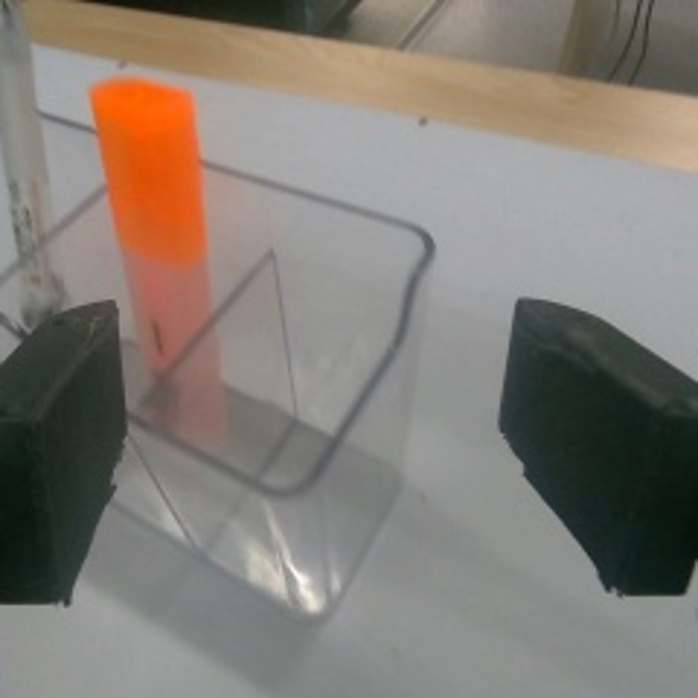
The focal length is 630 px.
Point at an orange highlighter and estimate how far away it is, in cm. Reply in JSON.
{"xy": [143, 109], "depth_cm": 14.4}
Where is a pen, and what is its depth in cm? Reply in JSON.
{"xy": [7, 42], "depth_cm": 16.2}
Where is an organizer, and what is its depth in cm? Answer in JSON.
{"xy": [289, 428], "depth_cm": 19.6}
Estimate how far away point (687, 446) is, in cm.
7.0
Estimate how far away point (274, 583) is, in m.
0.183
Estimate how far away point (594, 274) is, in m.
0.252
